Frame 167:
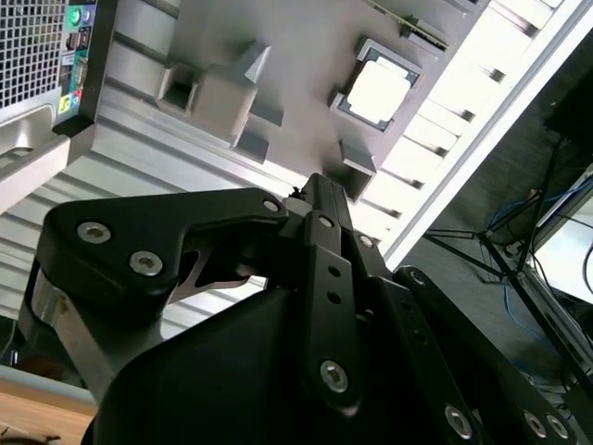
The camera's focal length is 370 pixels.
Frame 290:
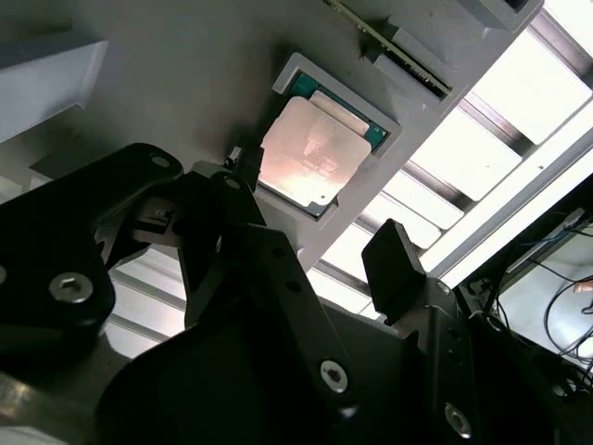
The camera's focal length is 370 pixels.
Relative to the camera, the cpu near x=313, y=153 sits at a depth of 16.4 centimetres.
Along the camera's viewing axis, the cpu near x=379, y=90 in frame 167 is 30.8 centimetres out.
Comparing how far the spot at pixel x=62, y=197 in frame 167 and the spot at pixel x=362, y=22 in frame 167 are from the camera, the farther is the spot at pixel x=62, y=197 in frame 167.
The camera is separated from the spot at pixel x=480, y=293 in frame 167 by 156.3 centimetres.
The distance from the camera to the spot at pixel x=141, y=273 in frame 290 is 23.2 centimetres.
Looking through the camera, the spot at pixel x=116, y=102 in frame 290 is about 16.7 centimetres away.
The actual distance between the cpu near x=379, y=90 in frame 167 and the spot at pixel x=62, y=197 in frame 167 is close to 34.7 centimetres.
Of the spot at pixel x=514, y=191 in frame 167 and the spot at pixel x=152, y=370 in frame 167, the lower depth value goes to the spot at pixel x=152, y=370 in frame 167.
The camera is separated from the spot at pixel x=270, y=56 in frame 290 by 15.6 centimetres.
